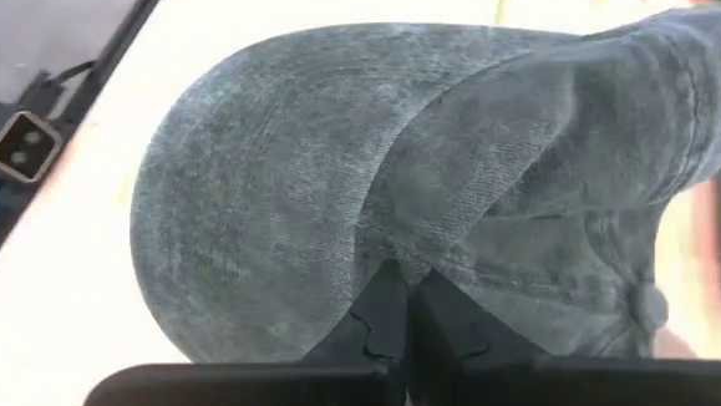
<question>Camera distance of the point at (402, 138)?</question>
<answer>11.7 centimeters, roughly.</answer>
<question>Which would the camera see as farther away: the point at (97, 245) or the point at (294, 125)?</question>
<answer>That's the point at (97, 245).</answer>
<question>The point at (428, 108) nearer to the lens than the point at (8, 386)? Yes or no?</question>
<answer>Yes</answer>
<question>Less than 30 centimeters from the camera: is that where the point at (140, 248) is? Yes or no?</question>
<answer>Yes</answer>
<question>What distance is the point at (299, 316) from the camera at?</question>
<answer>Roughly 11.9 centimeters from the viewpoint.</answer>
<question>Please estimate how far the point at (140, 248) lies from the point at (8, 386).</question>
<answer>23.9 centimeters</answer>
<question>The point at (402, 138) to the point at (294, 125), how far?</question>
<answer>Close to 3.6 centimeters.</answer>
